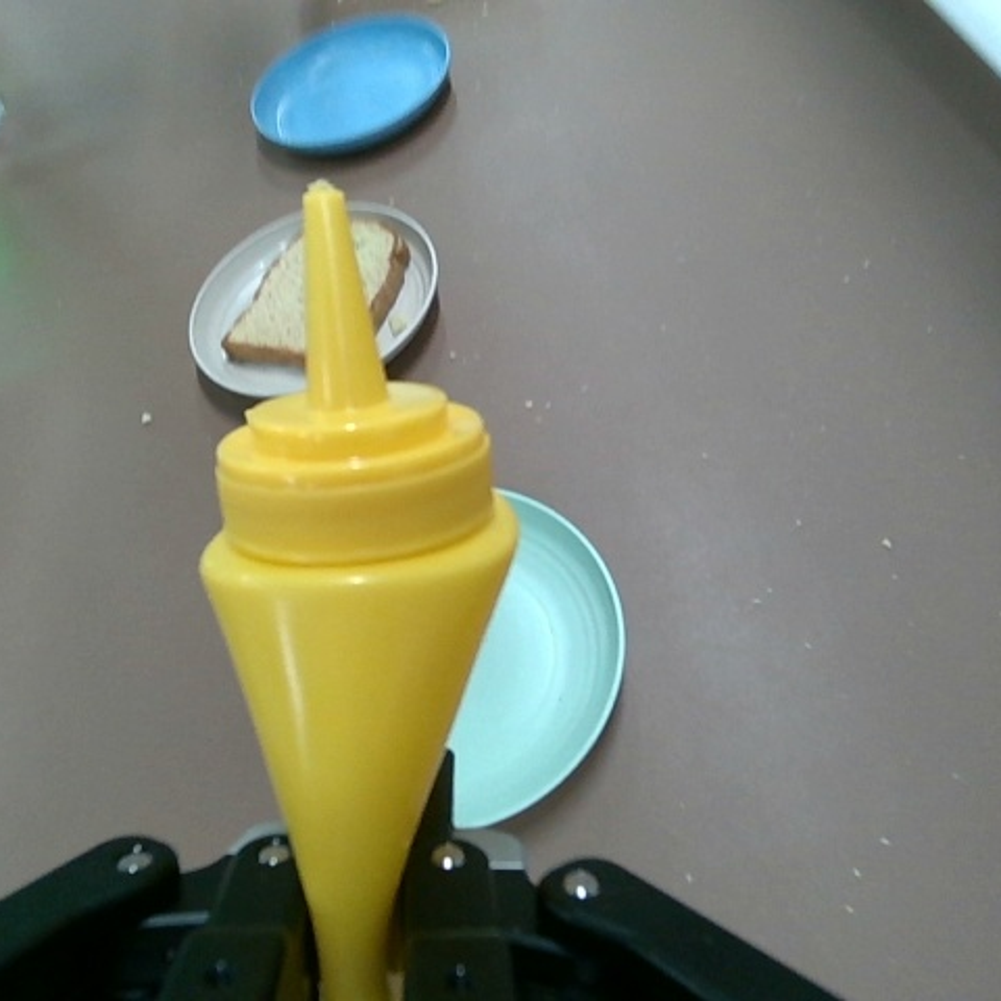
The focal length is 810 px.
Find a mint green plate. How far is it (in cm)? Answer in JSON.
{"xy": [545, 682], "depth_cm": 43.5}
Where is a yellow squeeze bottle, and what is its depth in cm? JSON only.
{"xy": [355, 568], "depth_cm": 10.5}
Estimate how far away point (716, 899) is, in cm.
36.9
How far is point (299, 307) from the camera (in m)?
0.61
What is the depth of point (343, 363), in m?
0.11
